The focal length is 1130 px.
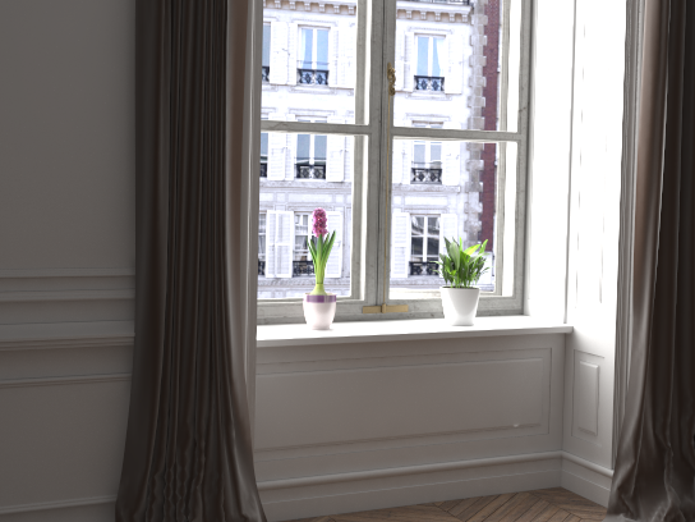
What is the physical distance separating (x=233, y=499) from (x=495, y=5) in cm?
502

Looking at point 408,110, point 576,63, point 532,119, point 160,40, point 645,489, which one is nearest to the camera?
point 160,40

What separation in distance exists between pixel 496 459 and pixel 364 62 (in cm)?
175

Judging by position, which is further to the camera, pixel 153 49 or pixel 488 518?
pixel 488 518

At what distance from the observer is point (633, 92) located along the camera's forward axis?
4340 millimetres

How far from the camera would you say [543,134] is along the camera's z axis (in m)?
4.86

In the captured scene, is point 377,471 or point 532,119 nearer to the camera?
point 377,471

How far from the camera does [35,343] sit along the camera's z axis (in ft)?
11.6

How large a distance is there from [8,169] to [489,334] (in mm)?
1984

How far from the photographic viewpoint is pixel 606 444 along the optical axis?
177 inches

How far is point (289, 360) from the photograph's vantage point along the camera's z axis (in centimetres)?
428

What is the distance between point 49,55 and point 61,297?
0.74 m

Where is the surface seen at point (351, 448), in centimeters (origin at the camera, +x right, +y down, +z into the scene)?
(2, 72, 441)

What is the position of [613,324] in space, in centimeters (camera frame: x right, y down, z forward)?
(106, 25, 443)

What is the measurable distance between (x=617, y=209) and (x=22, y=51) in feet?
7.47

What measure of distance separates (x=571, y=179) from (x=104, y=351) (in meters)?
2.09

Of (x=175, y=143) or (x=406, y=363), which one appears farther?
(x=406, y=363)

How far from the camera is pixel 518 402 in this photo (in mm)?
4676

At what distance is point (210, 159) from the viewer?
363 centimetres

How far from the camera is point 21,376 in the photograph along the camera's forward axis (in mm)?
3569

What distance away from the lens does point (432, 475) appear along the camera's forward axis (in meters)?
4.53

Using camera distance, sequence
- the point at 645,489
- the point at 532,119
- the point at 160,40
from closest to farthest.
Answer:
1. the point at 160,40
2. the point at 645,489
3. the point at 532,119

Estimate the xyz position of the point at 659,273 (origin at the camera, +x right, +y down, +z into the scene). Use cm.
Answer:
(122, 5, 433)
